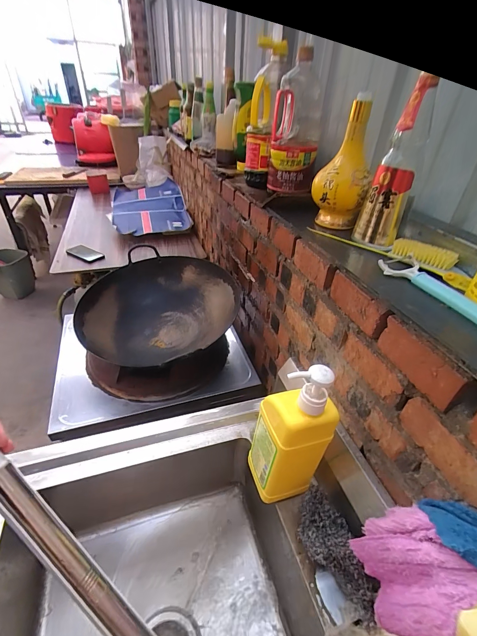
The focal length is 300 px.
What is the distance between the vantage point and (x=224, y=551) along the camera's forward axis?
62.0cm

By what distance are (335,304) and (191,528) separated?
55.9 cm

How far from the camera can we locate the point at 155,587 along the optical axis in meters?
0.568

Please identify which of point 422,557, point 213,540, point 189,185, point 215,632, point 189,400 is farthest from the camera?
point 189,185

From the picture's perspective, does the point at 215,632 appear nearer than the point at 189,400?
Yes

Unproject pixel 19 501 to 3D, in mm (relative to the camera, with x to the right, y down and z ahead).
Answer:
(-211, 176, 291)

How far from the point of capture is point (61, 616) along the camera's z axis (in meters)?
0.523

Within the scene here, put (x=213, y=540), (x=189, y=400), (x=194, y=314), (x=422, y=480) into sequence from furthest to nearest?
(x=194, y=314), (x=189, y=400), (x=213, y=540), (x=422, y=480)

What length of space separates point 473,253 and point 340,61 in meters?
0.539

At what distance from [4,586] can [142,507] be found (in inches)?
9.58

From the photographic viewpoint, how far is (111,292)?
921 mm

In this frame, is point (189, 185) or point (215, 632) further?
point (189, 185)

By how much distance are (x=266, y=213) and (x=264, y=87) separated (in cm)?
30.0

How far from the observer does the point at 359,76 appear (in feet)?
2.294

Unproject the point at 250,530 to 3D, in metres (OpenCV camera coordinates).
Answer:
(0.027, 0.454, 0.649)

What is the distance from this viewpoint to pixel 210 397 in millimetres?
790

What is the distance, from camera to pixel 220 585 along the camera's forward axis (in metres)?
0.575

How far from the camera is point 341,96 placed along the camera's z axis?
705mm

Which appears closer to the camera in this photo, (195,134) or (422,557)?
(422,557)

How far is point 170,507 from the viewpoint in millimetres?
671

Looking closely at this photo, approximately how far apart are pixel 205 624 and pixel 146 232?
4.273 feet

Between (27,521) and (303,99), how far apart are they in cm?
84.4

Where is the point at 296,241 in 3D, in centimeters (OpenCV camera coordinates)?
(10.9, -14.5, 57.3)
